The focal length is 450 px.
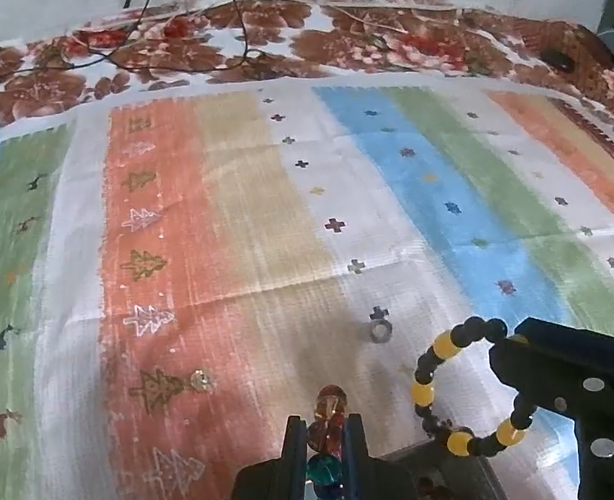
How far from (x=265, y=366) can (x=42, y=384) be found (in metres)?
0.181

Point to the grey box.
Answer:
[467,483]

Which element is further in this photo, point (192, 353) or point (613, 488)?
point (192, 353)

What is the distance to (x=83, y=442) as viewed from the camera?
0.261 m

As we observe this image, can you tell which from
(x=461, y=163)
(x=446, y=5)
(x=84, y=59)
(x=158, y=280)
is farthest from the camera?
(x=446, y=5)

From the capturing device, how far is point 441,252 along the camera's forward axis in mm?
425

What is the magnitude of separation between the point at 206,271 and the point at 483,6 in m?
1.073

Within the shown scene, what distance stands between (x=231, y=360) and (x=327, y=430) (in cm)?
22.1

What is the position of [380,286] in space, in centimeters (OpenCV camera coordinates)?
(6.5, 3.2, 38.9)

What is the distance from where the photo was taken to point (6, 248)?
398 millimetres

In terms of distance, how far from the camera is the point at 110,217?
0.434 m

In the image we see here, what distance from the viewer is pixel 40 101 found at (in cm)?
63.5

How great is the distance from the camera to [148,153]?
52.2 cm

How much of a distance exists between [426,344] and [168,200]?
30.0 cm

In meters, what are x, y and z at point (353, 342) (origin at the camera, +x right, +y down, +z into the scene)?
(0.037, 0.073, 0.346)

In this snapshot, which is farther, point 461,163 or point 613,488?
point 461,163

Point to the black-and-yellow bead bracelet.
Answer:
(458,387)

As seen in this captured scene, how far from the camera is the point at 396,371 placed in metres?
0.327

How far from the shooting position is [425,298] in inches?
15.02
